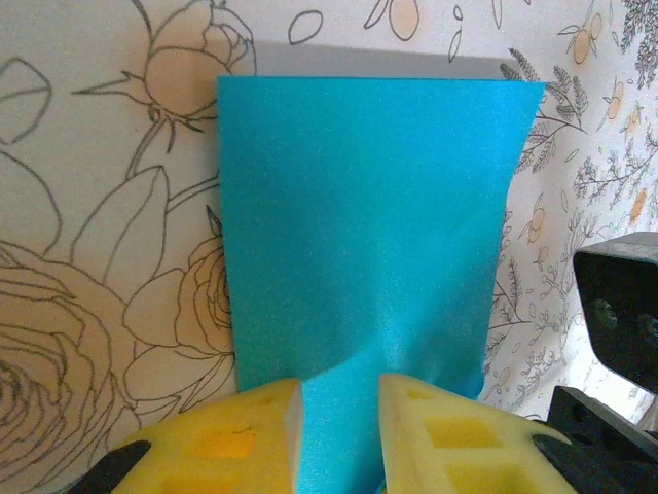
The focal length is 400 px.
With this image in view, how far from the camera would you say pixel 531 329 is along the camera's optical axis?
0.177m

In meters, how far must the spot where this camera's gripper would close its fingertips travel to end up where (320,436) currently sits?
0.017

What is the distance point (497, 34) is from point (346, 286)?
7.8 centimetres

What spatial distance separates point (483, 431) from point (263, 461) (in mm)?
36

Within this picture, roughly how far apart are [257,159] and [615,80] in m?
0.167

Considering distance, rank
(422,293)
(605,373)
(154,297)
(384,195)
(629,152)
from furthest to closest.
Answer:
(605,373), (629,152), (422,293), (384,195), (154,297)

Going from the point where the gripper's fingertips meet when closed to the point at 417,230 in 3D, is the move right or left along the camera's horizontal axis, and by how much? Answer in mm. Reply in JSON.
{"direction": "right", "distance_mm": 20}

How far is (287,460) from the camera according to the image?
6.2 cm

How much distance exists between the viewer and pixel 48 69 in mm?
50

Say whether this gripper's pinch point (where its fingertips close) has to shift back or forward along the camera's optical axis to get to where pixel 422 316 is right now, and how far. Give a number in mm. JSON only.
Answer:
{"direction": "forward", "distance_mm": 22}

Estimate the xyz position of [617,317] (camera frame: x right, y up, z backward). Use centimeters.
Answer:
(8.9, -2.2, -12.4)

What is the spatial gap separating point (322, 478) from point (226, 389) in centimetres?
4.6

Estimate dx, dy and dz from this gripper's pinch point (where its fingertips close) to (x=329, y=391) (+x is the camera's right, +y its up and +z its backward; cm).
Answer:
(-0.3, -0.1, -0.6)

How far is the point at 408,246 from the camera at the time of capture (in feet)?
0.336

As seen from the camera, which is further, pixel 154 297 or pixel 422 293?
pixel 422 293

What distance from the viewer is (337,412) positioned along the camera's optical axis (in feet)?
0.339

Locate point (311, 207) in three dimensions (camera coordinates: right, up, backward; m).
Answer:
(-0.004, 0.008, -0.080)

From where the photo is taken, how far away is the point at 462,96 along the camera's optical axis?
9.7 cm

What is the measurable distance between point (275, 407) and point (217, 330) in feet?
0.059

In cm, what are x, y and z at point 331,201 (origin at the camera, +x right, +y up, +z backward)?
(0.0, 1.0, -8.2)

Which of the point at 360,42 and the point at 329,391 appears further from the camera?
the point at 329,391

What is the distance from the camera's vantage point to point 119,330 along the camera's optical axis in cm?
6.5

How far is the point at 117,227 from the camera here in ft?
0.197

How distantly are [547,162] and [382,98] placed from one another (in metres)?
0.090

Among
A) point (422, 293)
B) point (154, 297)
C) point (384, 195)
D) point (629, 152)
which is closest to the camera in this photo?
point (154, 297)

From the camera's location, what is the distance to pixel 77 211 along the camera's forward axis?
0.056 metres

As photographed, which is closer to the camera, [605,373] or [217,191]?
[217,191]
